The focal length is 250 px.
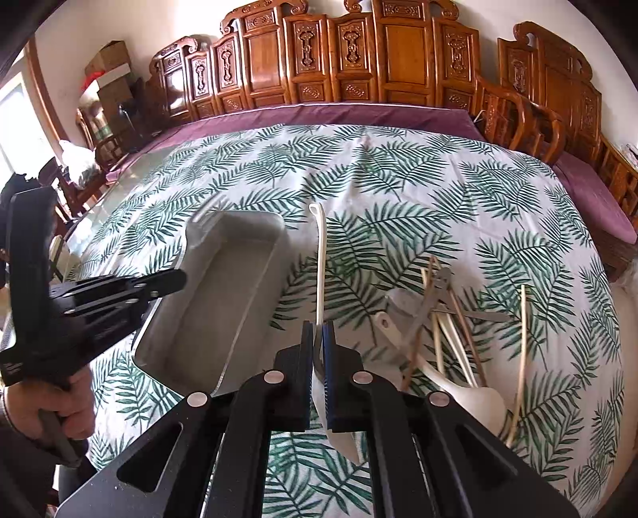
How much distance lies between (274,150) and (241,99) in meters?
1.002

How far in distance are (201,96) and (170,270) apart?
1.555m

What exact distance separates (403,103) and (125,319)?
4.037 feet

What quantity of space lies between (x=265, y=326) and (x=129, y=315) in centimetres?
13.9

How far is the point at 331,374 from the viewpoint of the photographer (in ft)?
0.274

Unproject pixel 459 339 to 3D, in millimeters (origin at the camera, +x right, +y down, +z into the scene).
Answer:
(137, 68, 201)

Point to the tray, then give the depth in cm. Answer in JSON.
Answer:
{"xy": [275, 247], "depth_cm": 23.6}

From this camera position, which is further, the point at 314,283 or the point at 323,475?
the point at 314,283

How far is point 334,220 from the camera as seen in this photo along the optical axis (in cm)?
32.3

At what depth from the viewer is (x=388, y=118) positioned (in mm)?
783

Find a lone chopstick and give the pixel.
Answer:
(522,359)

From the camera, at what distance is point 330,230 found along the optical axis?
314mm

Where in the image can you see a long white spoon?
(321, 255)

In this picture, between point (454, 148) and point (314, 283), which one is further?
point (454, 148)

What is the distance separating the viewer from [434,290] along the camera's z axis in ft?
0.794

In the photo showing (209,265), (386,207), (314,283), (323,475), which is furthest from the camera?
(386,207)

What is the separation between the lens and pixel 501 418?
11.7cm

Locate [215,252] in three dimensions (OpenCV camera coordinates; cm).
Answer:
(-13.7, -2.2, 30.8)

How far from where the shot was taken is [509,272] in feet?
0.780

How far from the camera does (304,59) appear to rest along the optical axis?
87.1 cm
